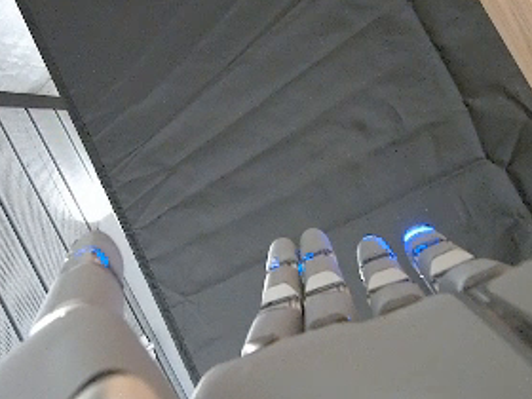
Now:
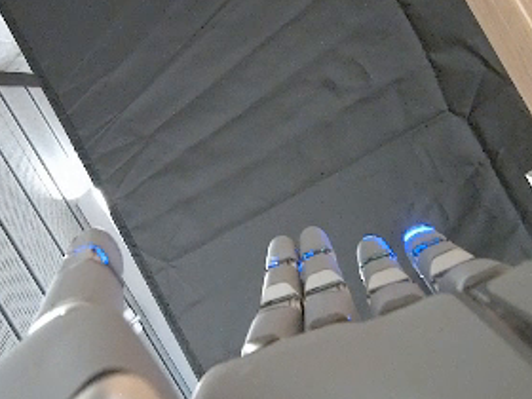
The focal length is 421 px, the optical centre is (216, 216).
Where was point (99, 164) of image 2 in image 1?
[122, 192]
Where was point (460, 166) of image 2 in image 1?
[498, 217]
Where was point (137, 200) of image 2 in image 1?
[157, 231]
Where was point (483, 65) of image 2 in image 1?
[524, 113]
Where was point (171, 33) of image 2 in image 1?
[200, 67]
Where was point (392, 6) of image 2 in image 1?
[427, 49]
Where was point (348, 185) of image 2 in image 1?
[376, 229]
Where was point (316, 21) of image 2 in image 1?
[347, 61]
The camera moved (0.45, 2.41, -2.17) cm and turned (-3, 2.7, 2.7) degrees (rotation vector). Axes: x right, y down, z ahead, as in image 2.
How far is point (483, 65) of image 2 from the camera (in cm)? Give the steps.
Match in image 1: (524, 113)
Lens distortion: small, but non-square pixels can throw off triangulation
Estimated depth ≈ 70.6 cm
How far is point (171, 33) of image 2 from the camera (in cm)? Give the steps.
Match in image 1: (200, 67)
Lens distortion: small, but non-square pixels can throw off triangulation
Estimated depth ≈ 92.6 cm
